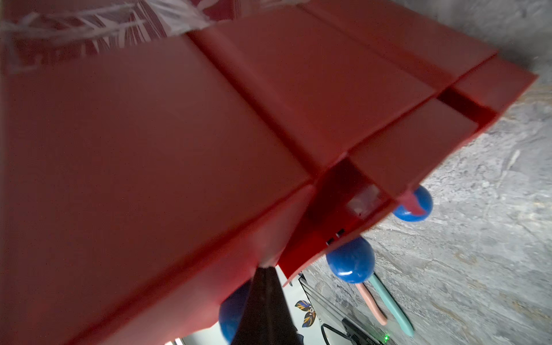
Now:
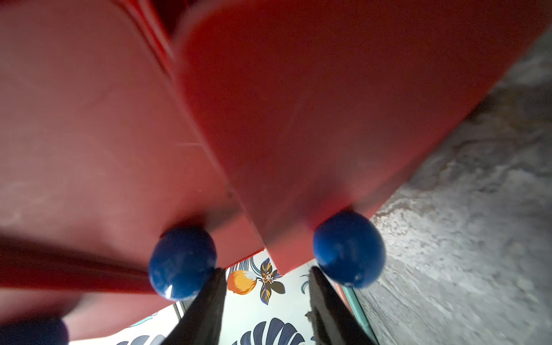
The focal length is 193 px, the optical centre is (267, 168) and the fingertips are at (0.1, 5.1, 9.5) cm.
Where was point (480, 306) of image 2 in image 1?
[464, 207]
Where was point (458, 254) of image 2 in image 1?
[452, 183]
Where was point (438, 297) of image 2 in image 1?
[439, 215]
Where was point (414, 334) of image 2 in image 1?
[418, 253]
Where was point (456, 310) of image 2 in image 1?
[450, 217]
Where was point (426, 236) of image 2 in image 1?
[432, 179]
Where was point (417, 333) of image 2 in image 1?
[420, 250]
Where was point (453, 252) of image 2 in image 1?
[449, 183]
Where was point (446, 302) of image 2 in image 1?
[444, 215]
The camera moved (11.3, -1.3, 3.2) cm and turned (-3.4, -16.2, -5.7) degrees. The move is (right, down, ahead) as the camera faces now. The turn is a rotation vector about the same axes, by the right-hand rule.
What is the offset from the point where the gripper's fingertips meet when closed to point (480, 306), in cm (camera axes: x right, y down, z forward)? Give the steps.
In image 1: (464, 207)
Lens distortion: small
With the camera's turn undone = (464, 207) rotated by (3.4, 16.2, 5.7) degrees = (612, 242)
Disparity in x = 612 - 480 = 132 px
Pixels from centre = 612 - 267 = 345 px
Depth = (focal length × move right - pixels from centre × move ahead) / disparity = (193 × 11.3 - 345 × 3.2) / 132 = (2180.9 - 1104) / 132 = 1076.9 / 132 = 8.2 cm
Right of the camera ≈ 9.0 cm
Down from the camera ≈ 5.4 cm
From the fingertips = (right, down, depth) - fingertips = (9.0, 5.4, 8.2) - (0.1, 5.1, 9.5) = (8.9, 0.3, -1.3) cm
Between the fingers? no
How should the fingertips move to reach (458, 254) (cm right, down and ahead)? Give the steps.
In image 1: (452, 183)
Lens distortion: small
With the camera's turn undone = (452, 183) rotated by (3.4, 16.2, 5.7) degrees = (595, 205)
Disparity in x = 595 - 458 = 137 px
Pixels from centre = 595 - 267 = 328 px
Depth = (focal length × move right - pixels from centre × move ahead) / disparity = (193 × 11.3 - 328 × 3.2) / 137 = (2180.9 - 1049.6) / 137 = 1131.3 / 137 = 8.3 cm
Right of the camera ≈ 8.2 cm
Down from the camera ≈ 3.4 cm
From the fingertips = (right, down, depth) - fingertips = (8.2, 3.4, 8.3) - (0.1, 5.1, 9.5) = (8.1, -1.7, -1.2) cm
Between the fingers? no
